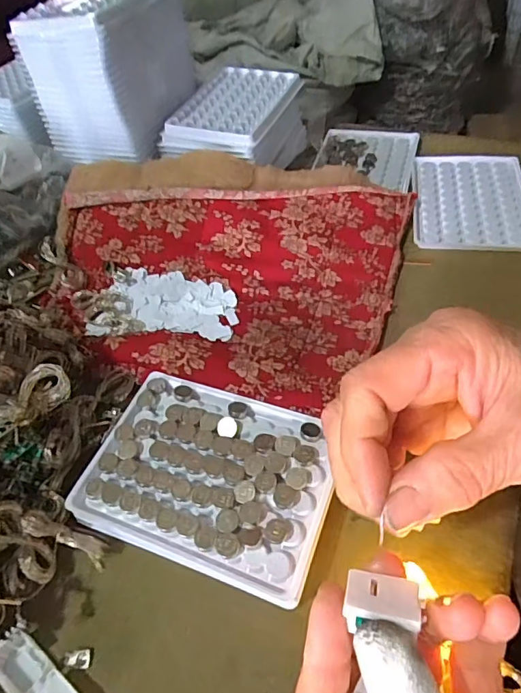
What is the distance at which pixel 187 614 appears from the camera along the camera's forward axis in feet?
0.801

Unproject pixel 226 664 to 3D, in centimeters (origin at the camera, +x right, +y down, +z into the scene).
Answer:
(-1.6, 14.7, 23.1)

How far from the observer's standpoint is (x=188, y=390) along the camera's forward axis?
0.303 m

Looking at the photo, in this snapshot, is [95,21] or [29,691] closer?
[29,691]

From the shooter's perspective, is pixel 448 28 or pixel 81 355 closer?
pixel 81 355

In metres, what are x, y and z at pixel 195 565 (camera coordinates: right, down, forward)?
(-0.032, 0.107, 0.245)

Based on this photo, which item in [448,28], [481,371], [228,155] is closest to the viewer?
[481,371]

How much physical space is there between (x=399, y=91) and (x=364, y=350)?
141.1cm

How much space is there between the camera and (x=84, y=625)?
0.810 feet

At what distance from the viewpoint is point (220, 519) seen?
248 millimetres

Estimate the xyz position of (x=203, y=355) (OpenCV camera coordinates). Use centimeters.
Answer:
(-3.8, 0.6, 33.0)

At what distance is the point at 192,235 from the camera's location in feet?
1.298

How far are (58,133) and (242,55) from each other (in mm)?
1107

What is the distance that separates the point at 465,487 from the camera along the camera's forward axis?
0.538 ft

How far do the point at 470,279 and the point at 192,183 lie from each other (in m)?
0.234

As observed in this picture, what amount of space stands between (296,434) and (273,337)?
0.275ft

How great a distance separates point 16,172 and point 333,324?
30.5 cm

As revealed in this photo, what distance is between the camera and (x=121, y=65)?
38.5cm

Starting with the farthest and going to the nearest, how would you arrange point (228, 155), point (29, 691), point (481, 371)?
point (228, 155) → point (29, 691) → point (481, 371)

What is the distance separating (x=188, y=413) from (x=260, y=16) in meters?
1.824

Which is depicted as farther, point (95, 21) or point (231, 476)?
point (95, 21)

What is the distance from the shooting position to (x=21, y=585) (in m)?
0.250

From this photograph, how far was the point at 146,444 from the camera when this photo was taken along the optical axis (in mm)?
285
